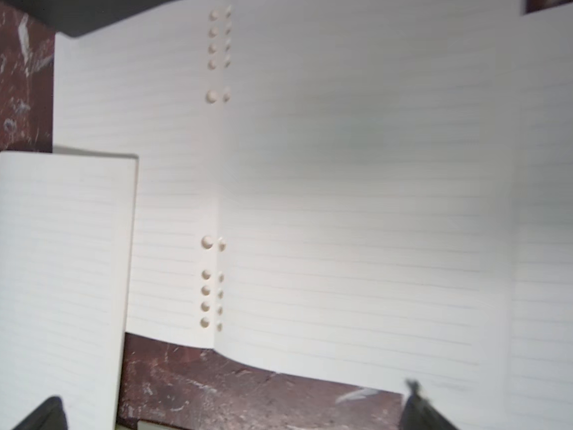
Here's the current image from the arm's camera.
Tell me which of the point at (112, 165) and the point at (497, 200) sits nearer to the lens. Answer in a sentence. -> In the comparison between the point at (112, 165) and the point at (497, 200), the closer to the camera is the point at (497, 200).
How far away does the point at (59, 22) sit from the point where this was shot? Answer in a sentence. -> The distance between the camera and the point at (59, 22) comes out to 21.5 cm.
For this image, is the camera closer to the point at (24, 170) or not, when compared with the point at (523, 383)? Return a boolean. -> False
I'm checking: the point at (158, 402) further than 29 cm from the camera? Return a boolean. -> False
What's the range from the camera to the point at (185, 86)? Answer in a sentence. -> The picture puts the point at (185, 86) at a depth of 21.4 cm.
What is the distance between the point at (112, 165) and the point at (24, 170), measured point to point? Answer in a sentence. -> The distance of the point at (112, 165) from the point at (24, 170) is about 9.1 cm.
